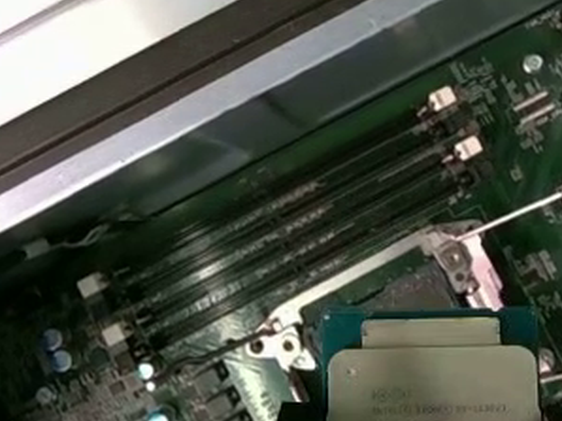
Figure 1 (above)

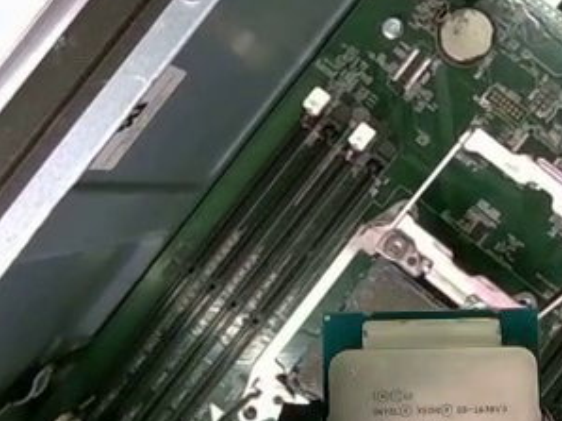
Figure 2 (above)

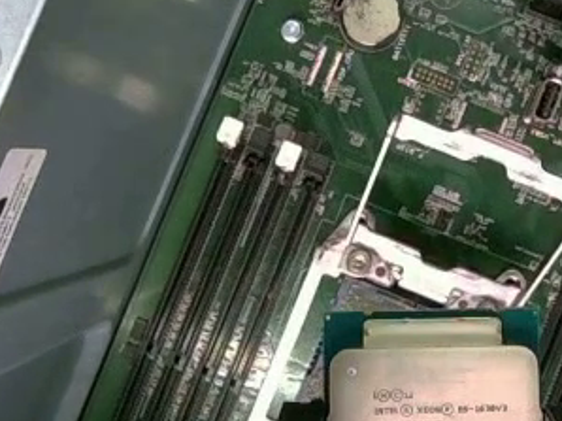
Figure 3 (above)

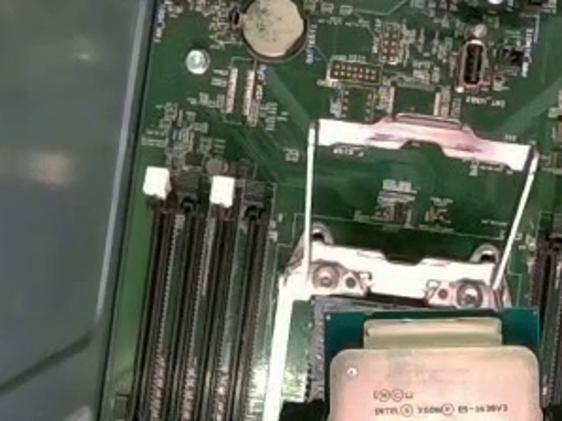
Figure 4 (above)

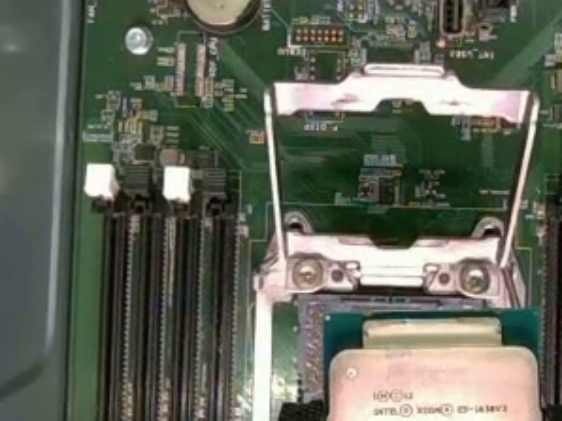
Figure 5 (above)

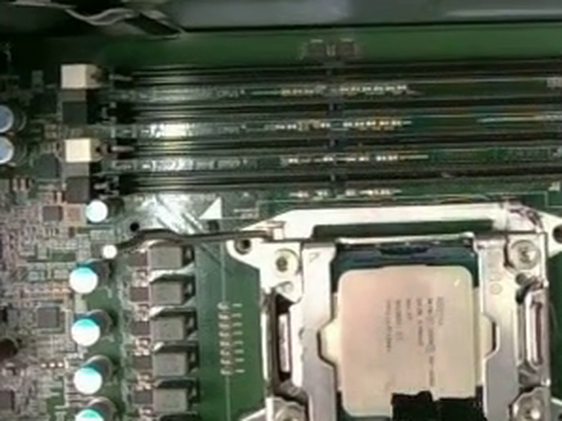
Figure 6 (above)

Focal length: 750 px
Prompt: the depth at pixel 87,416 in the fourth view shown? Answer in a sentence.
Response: The scene depth at pixel 87,416 in the fourth view shown is 25.6cm.

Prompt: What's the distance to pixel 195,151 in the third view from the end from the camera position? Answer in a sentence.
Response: The scene depth at pixel 195,151 in the third view from the end is 25.0cm.

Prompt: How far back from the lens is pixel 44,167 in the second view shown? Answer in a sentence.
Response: Pixel 44,167 in the second view shown has a depth from the camera of 14.1cm.

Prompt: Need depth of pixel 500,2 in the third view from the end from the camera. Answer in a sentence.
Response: The scene depth at pixel 500,2 in the third view from the end is 23.4cm.

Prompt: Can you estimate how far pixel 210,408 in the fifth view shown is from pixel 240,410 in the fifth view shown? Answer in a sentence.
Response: Pixel 240,410 in the fifth view shown and pixel 210,408 in the fifth view shown sit about 0.8cm from each other.

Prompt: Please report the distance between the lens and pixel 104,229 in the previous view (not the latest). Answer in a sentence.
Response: Seen from the camera, pixel 104,229 in the previous view (not the latest) lies at a depth of 21.9cm.

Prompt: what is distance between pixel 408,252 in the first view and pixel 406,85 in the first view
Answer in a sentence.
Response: As the crow flies, pixel 408,252 in the first view to pixel 406,85 in the first view is 6.4cm.

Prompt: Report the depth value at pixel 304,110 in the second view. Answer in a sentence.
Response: Seen from the camera, pixel 304,110 in the second view lies at a depth of 27.8cm.

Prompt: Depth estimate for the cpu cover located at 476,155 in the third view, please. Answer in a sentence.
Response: The cpu cover located at 476,155 in the third view sits 24.9cm from the camera.

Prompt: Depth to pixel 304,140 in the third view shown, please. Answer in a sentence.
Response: Pixel 304,140 in the third view shown is at a depth of 25.6cm.

